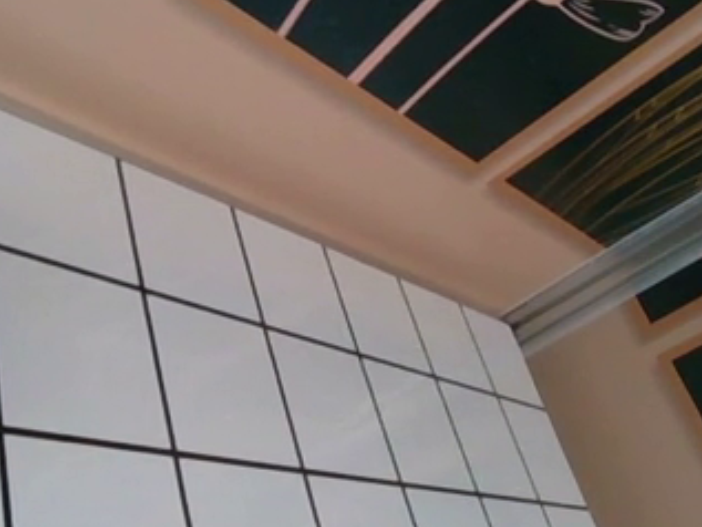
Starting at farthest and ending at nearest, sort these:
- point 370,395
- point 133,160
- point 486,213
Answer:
point 486,213, point 370,395, point 133,160

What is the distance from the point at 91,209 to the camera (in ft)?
1.608

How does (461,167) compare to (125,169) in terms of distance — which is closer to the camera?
(125,169)

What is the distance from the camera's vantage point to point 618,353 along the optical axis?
0.907 meters

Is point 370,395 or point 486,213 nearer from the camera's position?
point 370,395

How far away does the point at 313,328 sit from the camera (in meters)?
0.605

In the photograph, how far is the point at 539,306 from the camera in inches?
37.21

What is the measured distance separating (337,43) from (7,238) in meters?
0.248

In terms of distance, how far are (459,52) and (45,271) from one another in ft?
1.047

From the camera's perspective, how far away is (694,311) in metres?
0.876

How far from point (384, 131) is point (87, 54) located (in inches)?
9.03

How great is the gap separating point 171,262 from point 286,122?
0.144 meters

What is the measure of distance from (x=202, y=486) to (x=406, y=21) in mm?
316

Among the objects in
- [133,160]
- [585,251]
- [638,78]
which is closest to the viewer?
[133,160]

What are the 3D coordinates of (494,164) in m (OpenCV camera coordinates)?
(0.115, -0.079, 0.726)

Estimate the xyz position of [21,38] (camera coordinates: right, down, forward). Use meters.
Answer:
(-0.185, -0.126, 0.481)

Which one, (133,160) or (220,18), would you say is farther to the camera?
(133,160)

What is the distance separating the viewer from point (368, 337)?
66.2 centimetres

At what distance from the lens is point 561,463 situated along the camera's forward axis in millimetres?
811

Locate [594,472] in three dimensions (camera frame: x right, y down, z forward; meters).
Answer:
(0.240, 0.209, 0.885)

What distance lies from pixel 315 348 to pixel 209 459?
15.7 centimetres

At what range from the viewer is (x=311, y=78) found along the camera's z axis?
22.82 inches

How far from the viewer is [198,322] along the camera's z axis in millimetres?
510
